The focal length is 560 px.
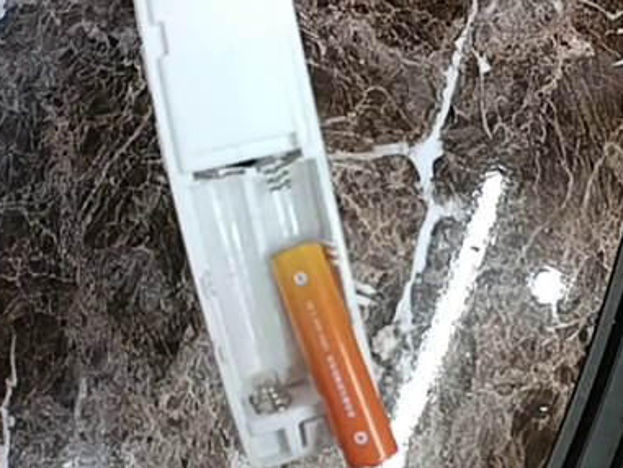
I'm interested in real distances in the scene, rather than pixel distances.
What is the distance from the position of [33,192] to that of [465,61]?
0.680 feet

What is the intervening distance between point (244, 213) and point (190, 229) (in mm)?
10

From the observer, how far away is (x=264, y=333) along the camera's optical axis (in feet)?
0.343

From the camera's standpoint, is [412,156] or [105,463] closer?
[105,463]

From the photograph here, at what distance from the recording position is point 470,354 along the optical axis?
23.7 cm

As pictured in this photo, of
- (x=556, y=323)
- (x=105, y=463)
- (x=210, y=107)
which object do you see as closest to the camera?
(x=210, y=107)

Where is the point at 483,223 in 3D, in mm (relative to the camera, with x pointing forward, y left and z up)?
(246, -77, 5)

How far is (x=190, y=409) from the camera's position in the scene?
8.67 inches

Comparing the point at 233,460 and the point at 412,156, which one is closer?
the point at 233,460

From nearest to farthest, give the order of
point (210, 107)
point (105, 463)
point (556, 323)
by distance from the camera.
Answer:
point (210, 107) → point (105, 463) → point (556, 323)

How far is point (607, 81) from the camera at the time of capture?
10.43 inches

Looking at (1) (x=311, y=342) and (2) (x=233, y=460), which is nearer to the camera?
(1) (x=311, y=342)

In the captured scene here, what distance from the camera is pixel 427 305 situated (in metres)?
0.238

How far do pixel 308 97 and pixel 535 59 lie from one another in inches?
8.10

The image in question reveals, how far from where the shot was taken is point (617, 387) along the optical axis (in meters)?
0.245

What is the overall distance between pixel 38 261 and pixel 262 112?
0.165 m

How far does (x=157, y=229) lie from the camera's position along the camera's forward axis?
0.227 metres

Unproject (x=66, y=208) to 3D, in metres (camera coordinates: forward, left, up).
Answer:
(0.223, 0.104, 0.010)

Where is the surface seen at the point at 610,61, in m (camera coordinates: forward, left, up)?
(0.267, -0.163, 0.094)

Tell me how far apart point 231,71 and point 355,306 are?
0.161 ft

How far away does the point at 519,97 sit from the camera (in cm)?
25.6

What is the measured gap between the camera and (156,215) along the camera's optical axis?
22.8cm

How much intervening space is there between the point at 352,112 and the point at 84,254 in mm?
131
